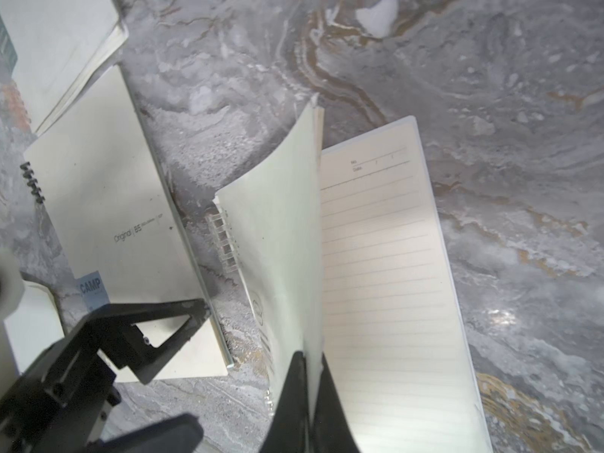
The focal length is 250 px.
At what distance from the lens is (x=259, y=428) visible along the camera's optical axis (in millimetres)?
236

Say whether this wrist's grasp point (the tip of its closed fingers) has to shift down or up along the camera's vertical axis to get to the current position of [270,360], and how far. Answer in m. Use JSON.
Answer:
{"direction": "down", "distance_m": 0.052}

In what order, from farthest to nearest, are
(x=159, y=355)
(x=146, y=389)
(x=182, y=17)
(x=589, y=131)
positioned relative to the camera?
(x=146, y=389)
(x=159, y=355)
(x=182, y=17)
(x=589, y=131)

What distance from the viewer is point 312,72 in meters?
0.151

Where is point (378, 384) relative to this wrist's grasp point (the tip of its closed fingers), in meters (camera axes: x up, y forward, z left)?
(-0.052, 0.079, -0.048)

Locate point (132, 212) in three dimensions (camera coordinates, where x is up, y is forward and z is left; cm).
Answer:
(1.2, 24.6, 15.9)

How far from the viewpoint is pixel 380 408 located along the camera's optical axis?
17.8 cm

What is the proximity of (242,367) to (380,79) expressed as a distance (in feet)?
0.763

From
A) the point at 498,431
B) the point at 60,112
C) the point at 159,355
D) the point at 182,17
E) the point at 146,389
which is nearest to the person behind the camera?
the point at 498,431

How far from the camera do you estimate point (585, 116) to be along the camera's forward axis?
0.105 m

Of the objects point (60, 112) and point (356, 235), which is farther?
point (60, 112)

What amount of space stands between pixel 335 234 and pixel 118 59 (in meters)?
0.226

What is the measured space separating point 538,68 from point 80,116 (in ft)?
1.143

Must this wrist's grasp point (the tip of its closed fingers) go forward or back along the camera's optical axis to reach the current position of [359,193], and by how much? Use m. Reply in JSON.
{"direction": "forward", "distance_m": 0.057}

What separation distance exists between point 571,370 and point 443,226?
0.092 m

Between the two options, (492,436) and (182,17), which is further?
(182,17)

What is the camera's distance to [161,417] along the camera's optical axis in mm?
303

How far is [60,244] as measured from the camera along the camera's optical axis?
31.3 cm

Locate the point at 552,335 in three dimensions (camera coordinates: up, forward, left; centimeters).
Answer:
(-5.2, 12.6, -12.9)

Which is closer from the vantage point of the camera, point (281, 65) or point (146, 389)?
point (281, 65)

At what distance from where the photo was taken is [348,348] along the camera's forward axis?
0.179m

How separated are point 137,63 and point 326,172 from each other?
17.9 centimetres

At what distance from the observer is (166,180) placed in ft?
0.724

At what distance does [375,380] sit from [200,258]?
0.539ft

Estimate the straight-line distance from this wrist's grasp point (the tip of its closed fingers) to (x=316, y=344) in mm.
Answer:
14

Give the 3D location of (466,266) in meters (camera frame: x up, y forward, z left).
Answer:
(-0.020, 0.136, -0.091)

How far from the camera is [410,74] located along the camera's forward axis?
0.425 feet
